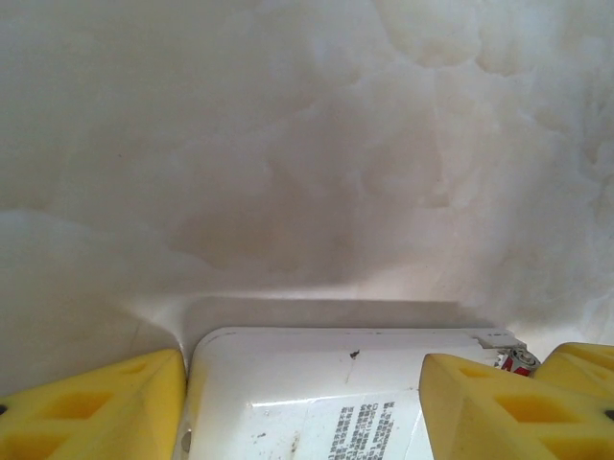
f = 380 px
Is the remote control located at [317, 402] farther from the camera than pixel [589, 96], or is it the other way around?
Pixel [589, 96]
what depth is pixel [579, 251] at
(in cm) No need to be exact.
17 cm
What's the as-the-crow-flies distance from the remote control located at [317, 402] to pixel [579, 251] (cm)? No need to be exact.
15 cm
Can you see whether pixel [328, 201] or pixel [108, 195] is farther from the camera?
Pixel [328, 201]
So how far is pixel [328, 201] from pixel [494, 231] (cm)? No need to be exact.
7 cm
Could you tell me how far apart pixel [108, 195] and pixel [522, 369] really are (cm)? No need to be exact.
14 cm
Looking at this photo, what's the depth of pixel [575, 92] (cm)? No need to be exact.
14 cm
